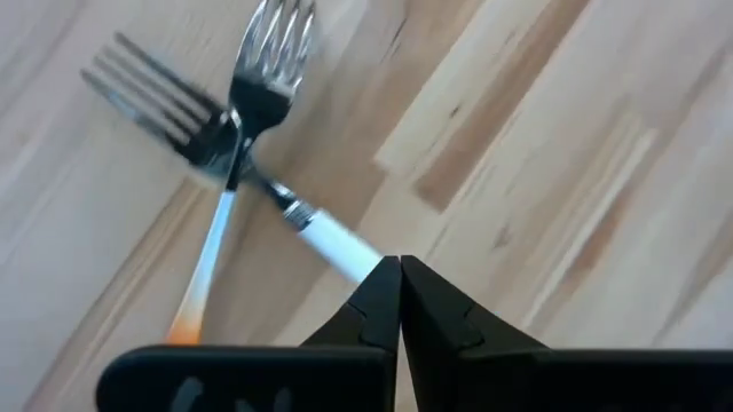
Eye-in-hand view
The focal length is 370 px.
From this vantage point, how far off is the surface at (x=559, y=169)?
19.2 centimetres.
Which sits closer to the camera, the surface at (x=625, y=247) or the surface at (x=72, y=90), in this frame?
The surface at (x=72, y=90).
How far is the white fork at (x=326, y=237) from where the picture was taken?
15.3 centimetres.
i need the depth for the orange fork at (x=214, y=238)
14.0 centimetres.
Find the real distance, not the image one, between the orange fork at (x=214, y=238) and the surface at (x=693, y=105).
27.0 centimetres.
